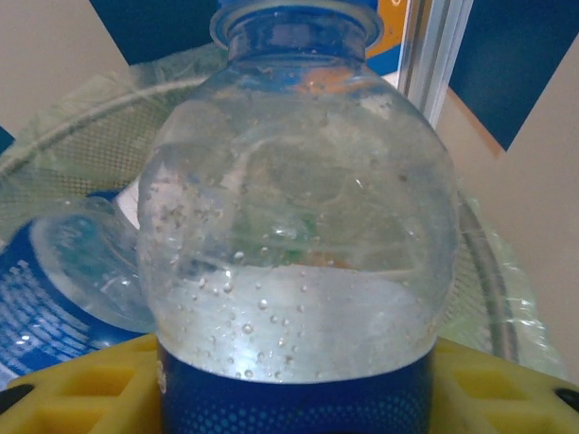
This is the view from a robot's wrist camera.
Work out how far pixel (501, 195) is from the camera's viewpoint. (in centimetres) 35.3
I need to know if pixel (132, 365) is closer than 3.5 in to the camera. Yes
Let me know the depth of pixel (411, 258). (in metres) 0.068
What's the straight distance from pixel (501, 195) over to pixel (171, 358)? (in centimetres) 36.9
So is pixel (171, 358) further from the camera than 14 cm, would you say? No
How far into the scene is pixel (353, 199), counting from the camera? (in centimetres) 6.7
